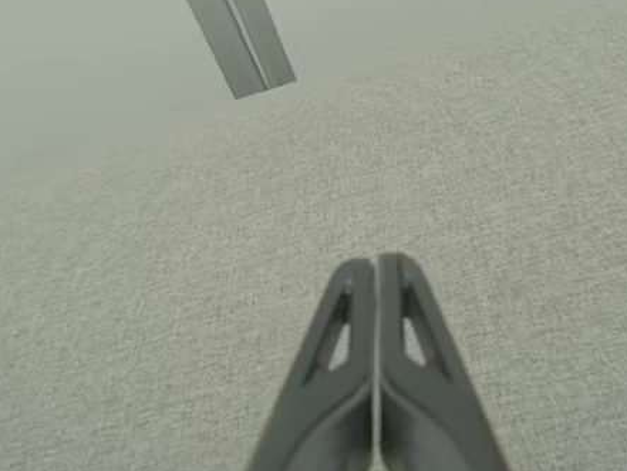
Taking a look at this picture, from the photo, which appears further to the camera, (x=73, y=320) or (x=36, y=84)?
(x=36, y=84)

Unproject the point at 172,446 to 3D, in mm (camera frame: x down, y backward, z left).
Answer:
(71, -242, 47)

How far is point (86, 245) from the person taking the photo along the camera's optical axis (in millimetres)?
365

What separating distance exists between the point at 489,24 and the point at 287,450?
0.41 meters

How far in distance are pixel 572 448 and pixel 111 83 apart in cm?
71.4

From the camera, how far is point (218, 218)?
34.3 centimetres

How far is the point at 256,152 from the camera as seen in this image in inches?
15.20

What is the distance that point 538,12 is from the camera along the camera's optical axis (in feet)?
1.42

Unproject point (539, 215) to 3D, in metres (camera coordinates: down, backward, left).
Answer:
(-0.008, -0.265, -0.087)

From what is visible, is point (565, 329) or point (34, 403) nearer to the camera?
point (565, 329)

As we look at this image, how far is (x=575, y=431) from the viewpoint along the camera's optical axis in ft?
0.65

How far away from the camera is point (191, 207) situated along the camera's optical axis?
36.0cm

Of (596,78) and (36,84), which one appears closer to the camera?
(596,78)

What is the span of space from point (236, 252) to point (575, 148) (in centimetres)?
15.3

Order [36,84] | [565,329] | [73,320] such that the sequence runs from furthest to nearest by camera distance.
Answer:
1. [36,84]
2. [73,320]
3. [565,329]

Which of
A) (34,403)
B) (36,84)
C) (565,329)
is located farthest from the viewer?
(36,84)

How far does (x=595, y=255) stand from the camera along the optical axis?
24.1cm

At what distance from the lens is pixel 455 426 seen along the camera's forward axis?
73 mm

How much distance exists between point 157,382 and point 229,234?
8.4 centimetres

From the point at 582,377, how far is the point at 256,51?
0.63m

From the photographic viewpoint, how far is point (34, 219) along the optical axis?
41.7cm

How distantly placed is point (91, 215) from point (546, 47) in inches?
10.49

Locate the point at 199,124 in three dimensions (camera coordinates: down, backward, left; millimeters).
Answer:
(-73, -466, 75)
